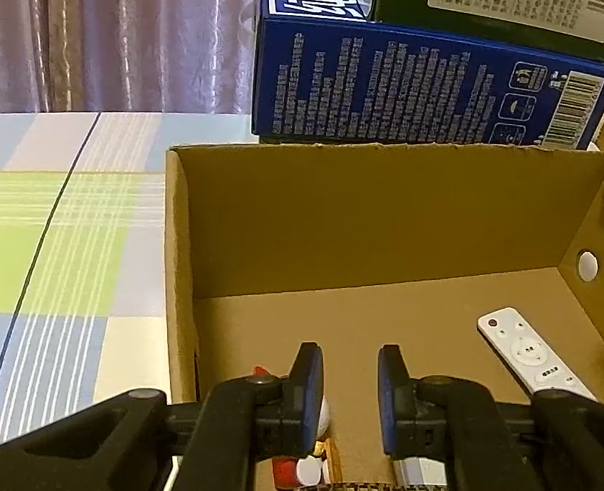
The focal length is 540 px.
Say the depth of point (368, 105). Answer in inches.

14.3 in

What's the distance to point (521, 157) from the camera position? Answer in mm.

347 mm

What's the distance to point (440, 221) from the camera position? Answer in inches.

14.8 in

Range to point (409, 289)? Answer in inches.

16.3 in

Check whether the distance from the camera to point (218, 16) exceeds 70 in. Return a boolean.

false

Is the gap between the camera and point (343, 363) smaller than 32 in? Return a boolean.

true

